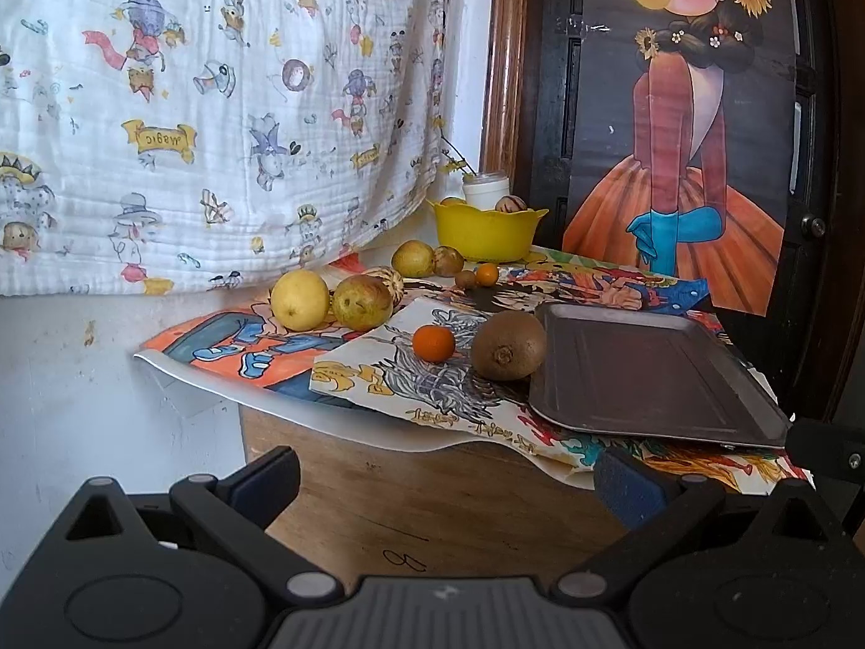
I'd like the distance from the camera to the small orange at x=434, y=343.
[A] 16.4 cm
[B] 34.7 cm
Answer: B
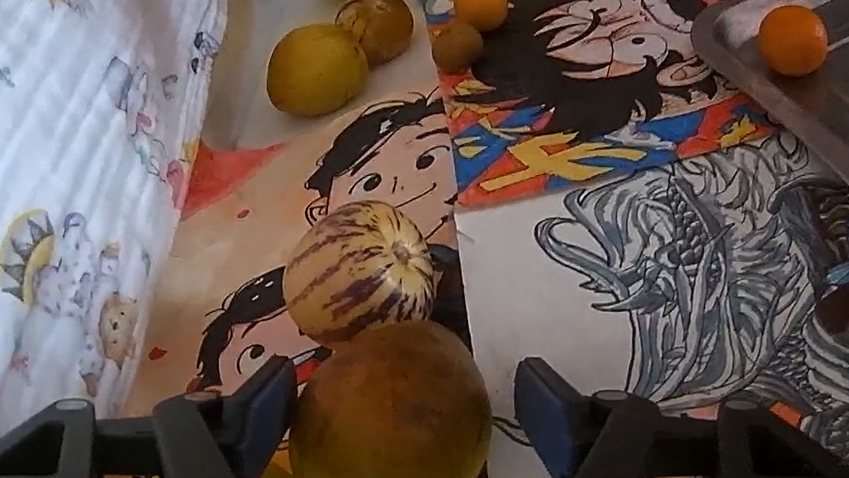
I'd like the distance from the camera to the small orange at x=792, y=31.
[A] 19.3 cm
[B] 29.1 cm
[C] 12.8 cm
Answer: A
